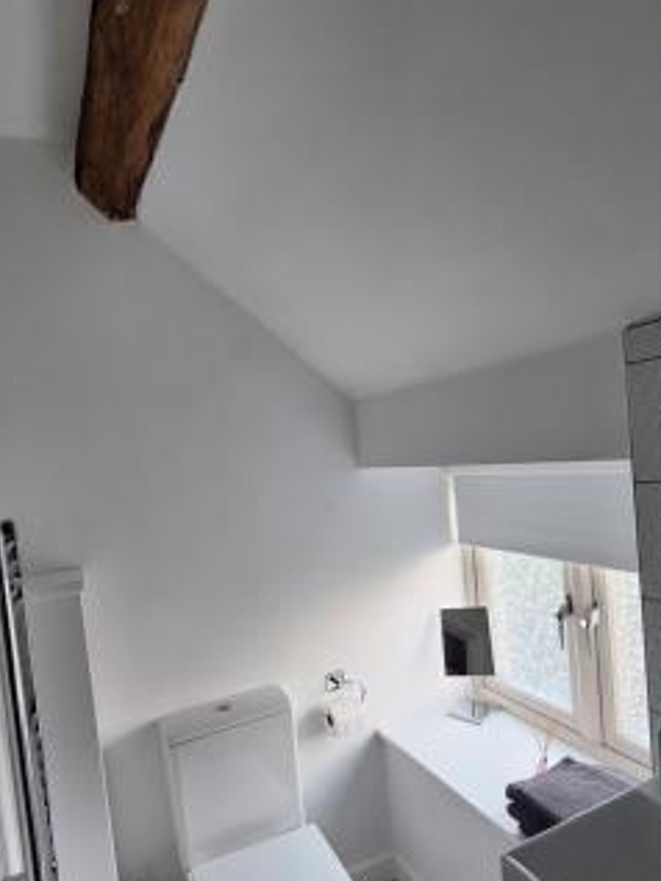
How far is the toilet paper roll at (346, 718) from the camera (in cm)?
210.5
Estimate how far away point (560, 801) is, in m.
1.526
